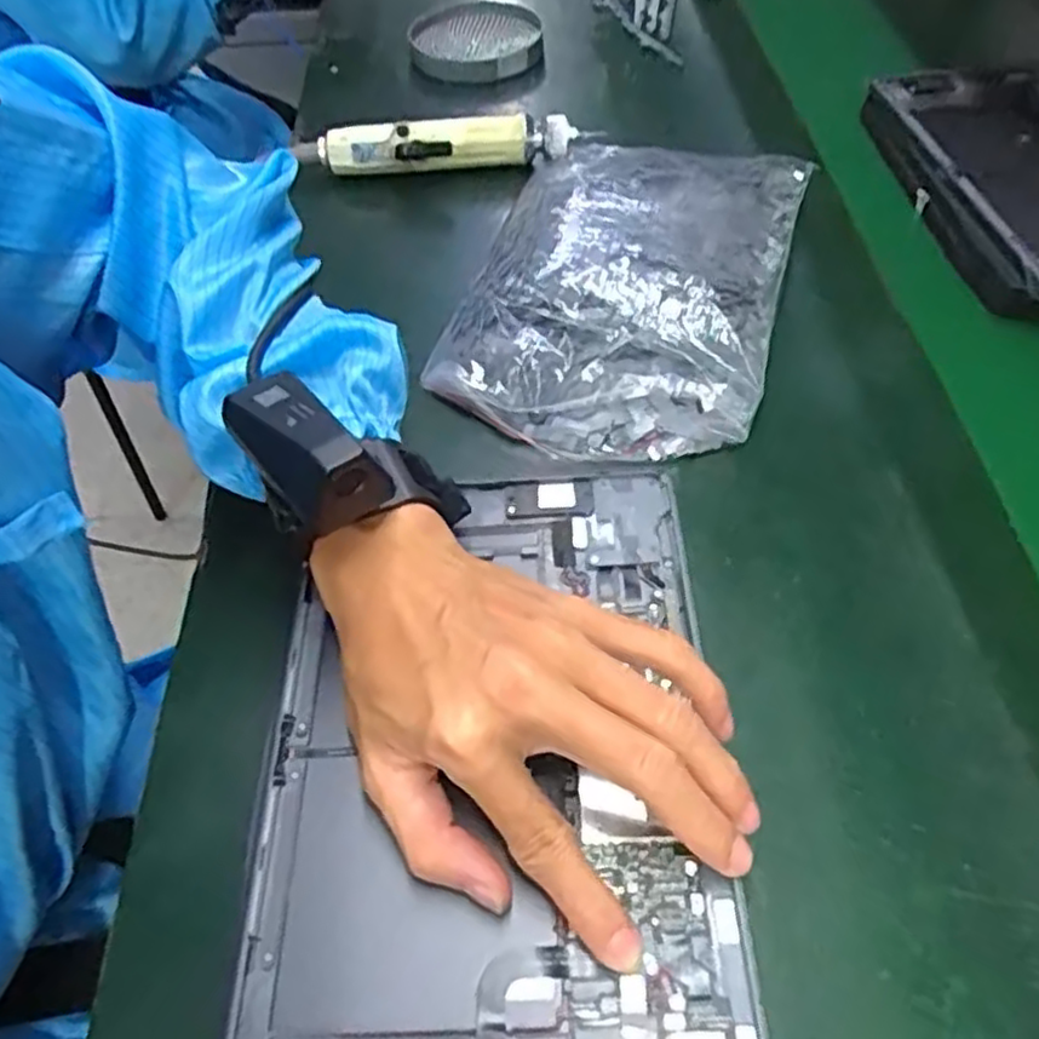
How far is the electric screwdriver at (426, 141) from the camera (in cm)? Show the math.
Edge pixels: (297, 157), (599, 135)
True size parallel to the image plane ≈ 21.7 cm
Size in the image = √((599 - 297)² + (157 - 135)²) = 303 px
Focal length ≈ 820 px
Depth = focal length × true size / size in the image = 820 × 21.7 / 303 = 58.7 cm
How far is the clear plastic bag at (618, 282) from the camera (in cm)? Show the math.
Edge pixels: (421, 374), (767, 371)
True size parallel to the image plane ≈ 21.0 cm
Size in the image = √((767 - 421)² + (374 - 371)²) = 346 px
Depth = focal length × true size / size in the image = 820 × 21.0 / 346 = 49.8 cm
